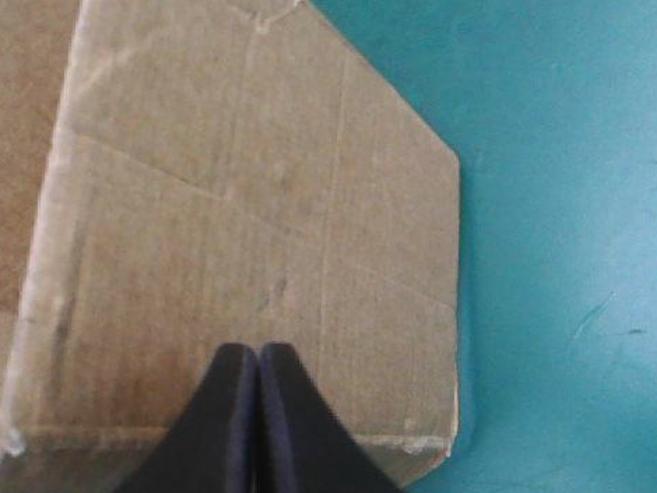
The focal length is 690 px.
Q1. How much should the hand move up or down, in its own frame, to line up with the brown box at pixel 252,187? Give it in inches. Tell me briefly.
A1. Move 1.1 in up.

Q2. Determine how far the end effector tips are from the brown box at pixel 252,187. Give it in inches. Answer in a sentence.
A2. The distance separating the brown box at pixel 252,187 from the fingertips is 1.7 in.

